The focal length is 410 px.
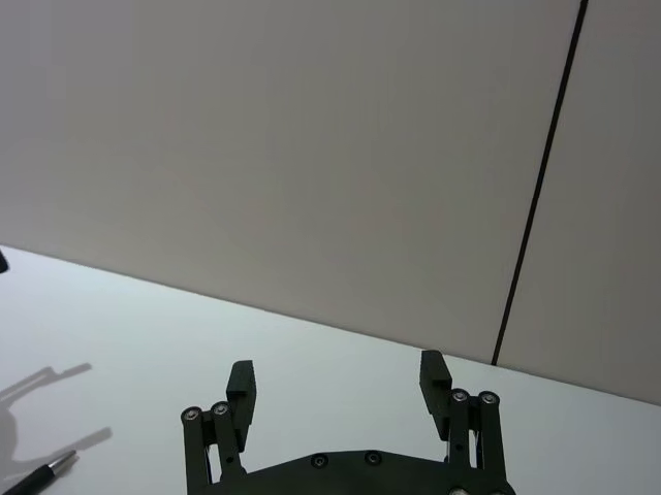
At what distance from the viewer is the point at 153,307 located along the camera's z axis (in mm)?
453

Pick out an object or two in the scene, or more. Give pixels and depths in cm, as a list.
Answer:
- black pen (46, 477): 27.3 cm

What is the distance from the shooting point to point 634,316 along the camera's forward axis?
0.299 meters

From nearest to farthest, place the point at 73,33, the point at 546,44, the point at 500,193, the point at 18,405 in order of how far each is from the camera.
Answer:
the point at 546,44
the point at 500,193
the point at 18,405
the point at 73,33

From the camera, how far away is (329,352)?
1.252 feet

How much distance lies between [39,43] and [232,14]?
0.244 meters

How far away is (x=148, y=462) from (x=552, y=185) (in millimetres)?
351

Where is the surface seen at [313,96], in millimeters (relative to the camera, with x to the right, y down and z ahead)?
(-12, -121, 324)

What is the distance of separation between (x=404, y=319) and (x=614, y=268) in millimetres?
171

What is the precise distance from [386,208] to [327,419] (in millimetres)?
176

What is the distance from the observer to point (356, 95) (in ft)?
1.014

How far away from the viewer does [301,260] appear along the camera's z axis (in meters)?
0.403

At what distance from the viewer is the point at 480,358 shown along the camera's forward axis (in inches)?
14.45

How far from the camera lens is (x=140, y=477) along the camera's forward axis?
28.4cm

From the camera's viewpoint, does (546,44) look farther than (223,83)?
No

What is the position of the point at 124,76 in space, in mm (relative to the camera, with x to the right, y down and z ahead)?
(-197, -166, 391)

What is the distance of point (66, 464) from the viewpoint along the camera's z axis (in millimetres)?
291

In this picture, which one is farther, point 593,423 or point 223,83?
point 223,83
